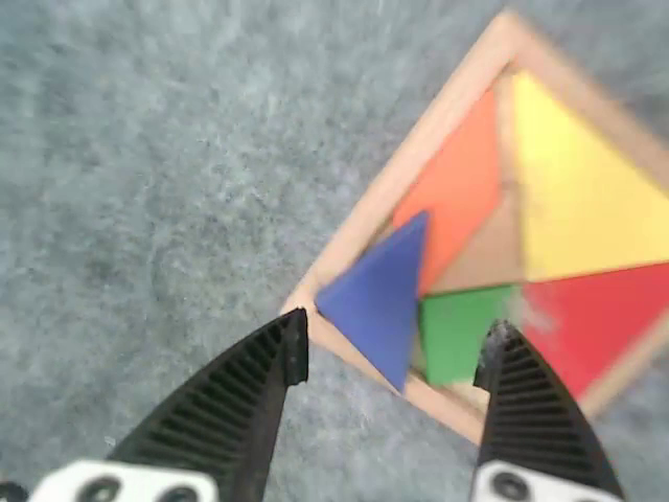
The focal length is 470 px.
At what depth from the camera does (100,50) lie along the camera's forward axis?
0.495ft

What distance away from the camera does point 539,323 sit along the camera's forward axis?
0.549ft

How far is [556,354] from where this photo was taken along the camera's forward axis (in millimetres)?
171

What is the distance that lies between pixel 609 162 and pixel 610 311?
5.2 centimetres

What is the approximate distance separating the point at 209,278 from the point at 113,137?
0.058m

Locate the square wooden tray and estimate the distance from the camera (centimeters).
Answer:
(360, 223), 16.0 centimeters

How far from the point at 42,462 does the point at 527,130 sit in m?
0.229

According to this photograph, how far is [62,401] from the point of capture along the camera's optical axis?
19.0cm

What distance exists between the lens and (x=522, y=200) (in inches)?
6.07

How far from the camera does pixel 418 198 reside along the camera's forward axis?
6.14 inches

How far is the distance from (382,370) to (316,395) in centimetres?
3.6

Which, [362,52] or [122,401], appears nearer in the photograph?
[362,52]

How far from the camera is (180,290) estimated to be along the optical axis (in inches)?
6.93

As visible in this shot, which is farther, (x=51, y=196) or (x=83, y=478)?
(x=51, y=196)

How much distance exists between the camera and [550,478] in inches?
3.00

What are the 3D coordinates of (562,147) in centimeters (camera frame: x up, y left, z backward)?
(3.3, -6.9, -14.9)

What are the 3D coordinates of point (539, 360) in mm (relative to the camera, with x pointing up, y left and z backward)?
(-25, -44, -108)

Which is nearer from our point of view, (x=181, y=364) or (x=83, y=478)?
(x=83, y=478)
